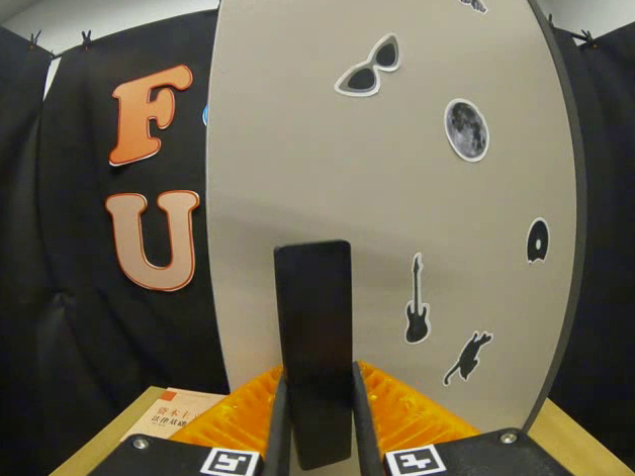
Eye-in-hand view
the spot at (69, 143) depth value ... 75.9 centimeters
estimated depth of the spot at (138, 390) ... 83.5 centimeters
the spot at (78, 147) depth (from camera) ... 76.1 centimeters
